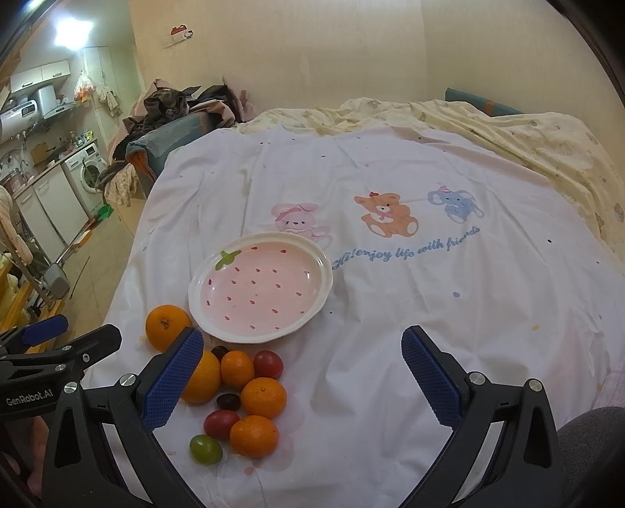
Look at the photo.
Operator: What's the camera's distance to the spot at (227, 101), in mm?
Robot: 1084mm
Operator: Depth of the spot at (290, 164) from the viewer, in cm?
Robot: 60.1cm
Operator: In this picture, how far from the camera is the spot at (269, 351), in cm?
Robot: 24.5cm
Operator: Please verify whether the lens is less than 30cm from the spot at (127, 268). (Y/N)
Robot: N
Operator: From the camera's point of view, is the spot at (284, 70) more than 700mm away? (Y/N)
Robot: Y
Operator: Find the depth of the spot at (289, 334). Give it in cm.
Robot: 27.6cm
